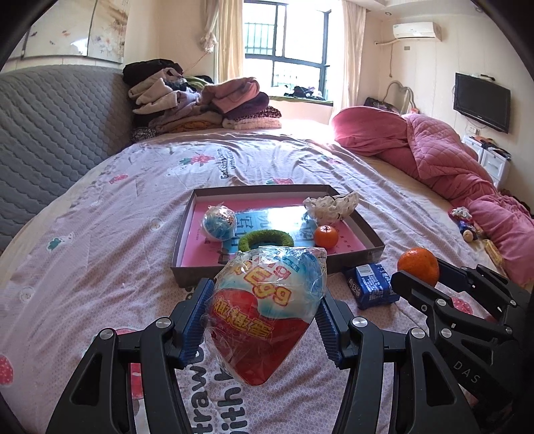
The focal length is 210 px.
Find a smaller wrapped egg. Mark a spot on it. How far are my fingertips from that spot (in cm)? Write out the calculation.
Where the fingertips would meet: at (263, 282), depth ≈ 13.1 cm
Smaller wrapped egg: at (218, 222), depth ≈ 28.0 cm
Ahead = object depth - fingertip depth = 28.0 - 13.1 = 14.9 cm
Right of the fingertips ≈ -6.2 cm
Down from the fingertips ≈ -4.3 cm
Straight-line distance = √(ahead² + right² + down²) = √(14.9² + (-6.2)² + (-4.3)²) = 16.7 cm
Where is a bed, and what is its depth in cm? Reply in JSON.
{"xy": [109, 240], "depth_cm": 29.3}
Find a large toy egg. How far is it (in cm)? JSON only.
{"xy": [267, 314], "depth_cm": 7.7}
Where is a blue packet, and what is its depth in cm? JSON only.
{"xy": [372, 285], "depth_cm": 22.2}
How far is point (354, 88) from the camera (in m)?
2.29
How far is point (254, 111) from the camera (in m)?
1.11
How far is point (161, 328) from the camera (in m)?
0.07
